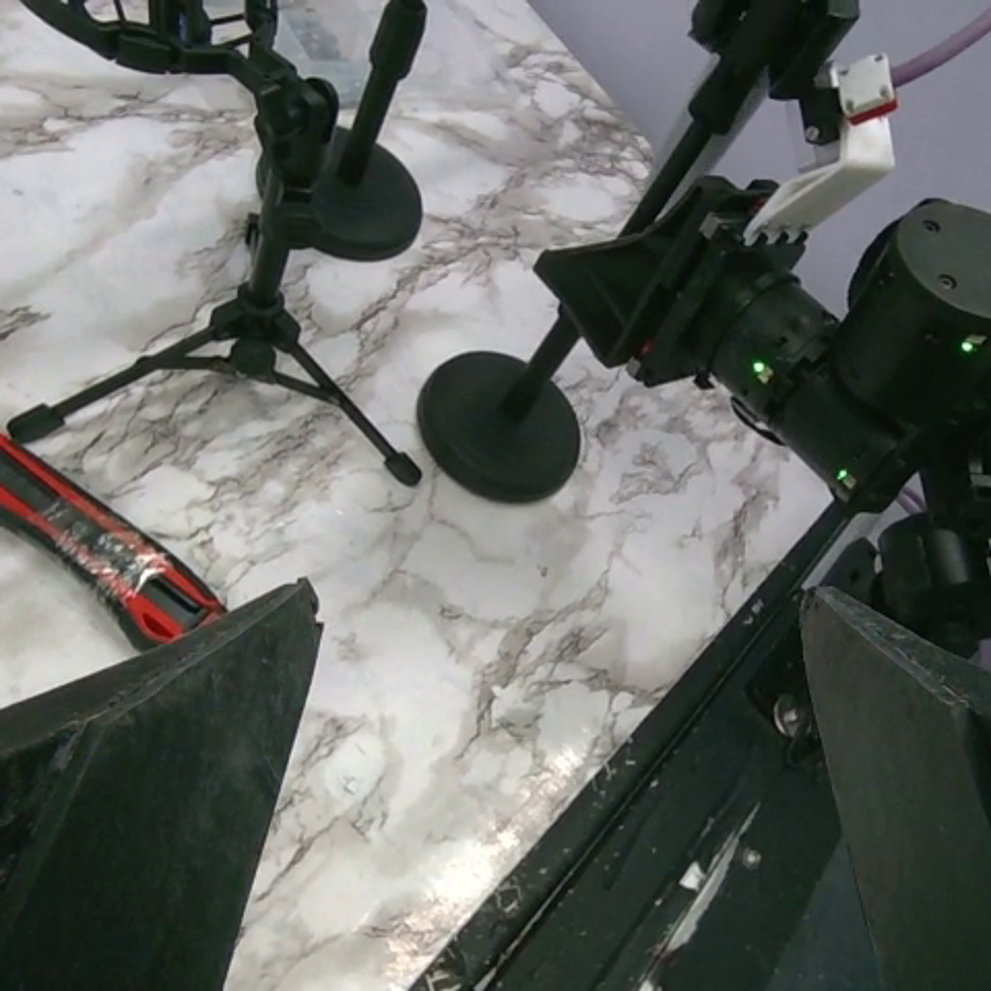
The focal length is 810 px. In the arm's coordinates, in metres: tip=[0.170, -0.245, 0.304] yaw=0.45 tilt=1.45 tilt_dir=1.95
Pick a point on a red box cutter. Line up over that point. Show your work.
Red box cutter: at (157, 599)
Spot straight below the gripper: (267, 845)
Gap right in the picture ≈ -0.072 m
Gap up in the picture ≈ 0.097 m
Picture right, in the arm's axes = (cos(yaw), sin(yaw)) = (cos(0.45), sin(0.45)) = (0.900, 0.435)
Picture up, in the arm's axes = (-sin(yaw), cos(yaw)) = (-0.435, 0.900)
Move = gap right × picture right + gap up × picture up = -0.072 × (0.900, 0.435) + 0.097 × (-0.435, 0.900) = (-0.107, 0.056) m
Target = tip + move = (0.170, -0.245) + (-0.107, 0.056) = (0.063, -0.189) m
Distance to move = √((-0.107)² + 0.056²) = 0.121 m
Already lined up (within 0.02 m)? 0.121 ≥ 0.02, so no
